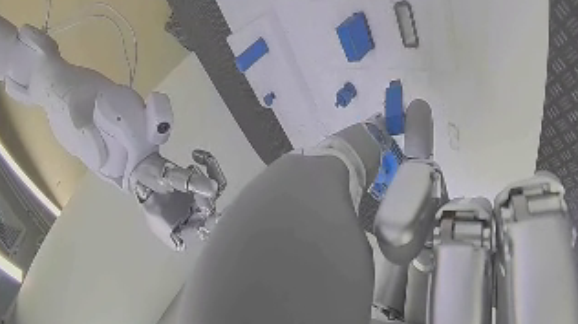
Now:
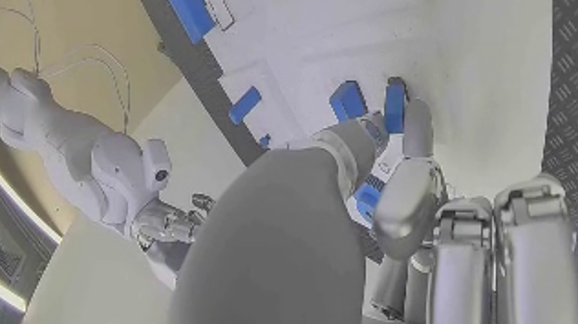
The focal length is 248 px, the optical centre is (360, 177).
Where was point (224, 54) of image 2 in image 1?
[233, 9]
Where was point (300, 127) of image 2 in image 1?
[305, 81]
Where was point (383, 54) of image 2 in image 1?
out of view
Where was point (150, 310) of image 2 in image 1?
[147, 283]
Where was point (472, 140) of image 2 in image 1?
[477, 69]
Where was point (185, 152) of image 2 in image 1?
[189, 127]
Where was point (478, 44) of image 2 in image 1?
out of view
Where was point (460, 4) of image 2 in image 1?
out of view
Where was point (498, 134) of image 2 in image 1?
[503, 60]
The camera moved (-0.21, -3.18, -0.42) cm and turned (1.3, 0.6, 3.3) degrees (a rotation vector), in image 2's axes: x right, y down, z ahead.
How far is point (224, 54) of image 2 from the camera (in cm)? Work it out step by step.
Same point in image 1: (233, 9)
Lens distortion: too large to triangulate
Depth ≈ 27.3 cm
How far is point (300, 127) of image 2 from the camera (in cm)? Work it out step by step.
Same point in image 1: (305, 81)
Lens distortion: too large to triangulate
Depth ≈ 25.8 cm
